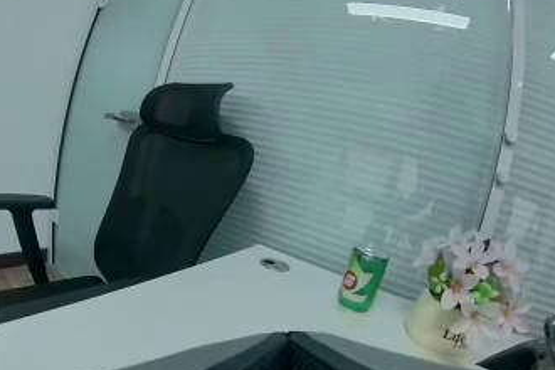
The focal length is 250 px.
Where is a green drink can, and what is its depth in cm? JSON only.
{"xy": [365, 269], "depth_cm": 40.3}
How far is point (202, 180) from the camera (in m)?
0.615
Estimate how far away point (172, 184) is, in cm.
65.1
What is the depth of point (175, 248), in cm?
60.0
